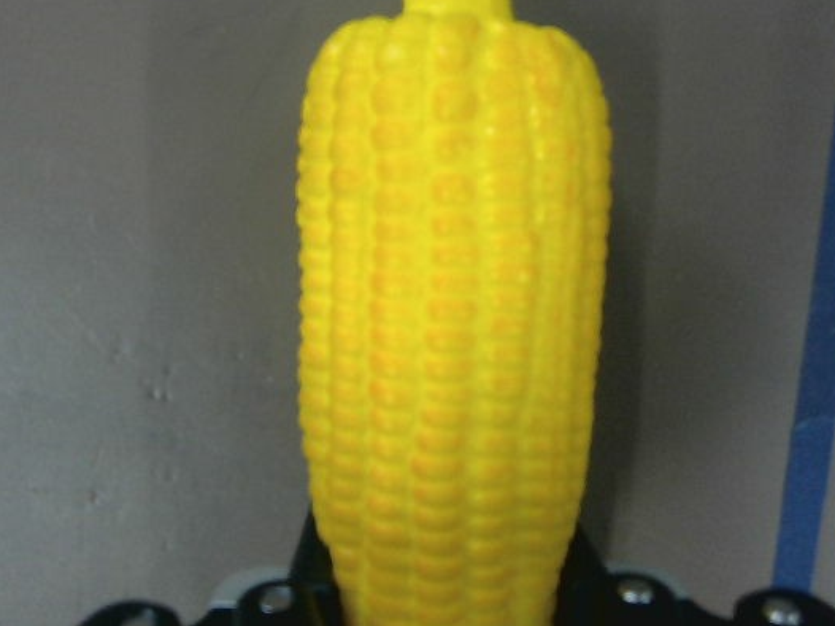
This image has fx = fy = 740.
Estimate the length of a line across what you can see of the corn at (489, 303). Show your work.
Actual size ≈ 4.8 cm
Edges: (300, 303), (600, 303)
Size in the image = 600 − 300 = 300 px
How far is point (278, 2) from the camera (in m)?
0.14
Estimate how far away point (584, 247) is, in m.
0.11
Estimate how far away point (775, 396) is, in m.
0.17
